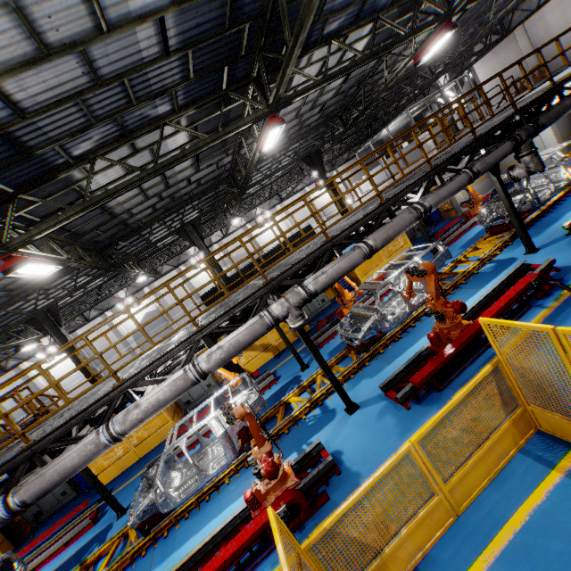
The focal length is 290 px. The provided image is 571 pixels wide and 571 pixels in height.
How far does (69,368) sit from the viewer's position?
26453mm

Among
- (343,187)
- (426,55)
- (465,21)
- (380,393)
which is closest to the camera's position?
(380,393)

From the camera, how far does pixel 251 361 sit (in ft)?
47.6

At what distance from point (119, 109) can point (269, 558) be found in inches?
382

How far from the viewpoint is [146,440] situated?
1326cm

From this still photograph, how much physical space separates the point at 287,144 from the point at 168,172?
8.08 meters

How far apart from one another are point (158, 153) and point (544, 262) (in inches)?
428

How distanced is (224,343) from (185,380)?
1094mm

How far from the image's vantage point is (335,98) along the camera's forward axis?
14242 mm

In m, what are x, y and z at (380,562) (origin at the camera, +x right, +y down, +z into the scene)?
(1.31, 3.83, 3.95)

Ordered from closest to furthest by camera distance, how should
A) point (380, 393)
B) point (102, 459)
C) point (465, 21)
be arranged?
point (380, 393), point (102, 459), point (465, 21)

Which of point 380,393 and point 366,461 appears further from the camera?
point 380,393

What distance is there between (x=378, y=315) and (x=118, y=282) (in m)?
22.7

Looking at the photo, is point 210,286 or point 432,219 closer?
point 432,219

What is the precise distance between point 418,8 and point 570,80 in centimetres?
587

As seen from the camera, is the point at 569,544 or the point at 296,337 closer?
the point at 569,544

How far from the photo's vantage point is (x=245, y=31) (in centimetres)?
630

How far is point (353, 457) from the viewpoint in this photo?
636 cm

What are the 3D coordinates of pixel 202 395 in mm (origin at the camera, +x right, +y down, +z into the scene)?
(-4424, 5843, 15141)

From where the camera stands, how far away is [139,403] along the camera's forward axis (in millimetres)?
5918

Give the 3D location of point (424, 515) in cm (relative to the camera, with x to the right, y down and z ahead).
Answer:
(201, 333, 414)

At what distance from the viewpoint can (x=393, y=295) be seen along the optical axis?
11359 mm

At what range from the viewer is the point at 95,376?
379 inches
